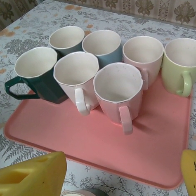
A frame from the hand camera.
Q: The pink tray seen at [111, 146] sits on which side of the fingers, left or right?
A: Left
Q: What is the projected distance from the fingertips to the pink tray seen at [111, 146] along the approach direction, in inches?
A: 7 inches
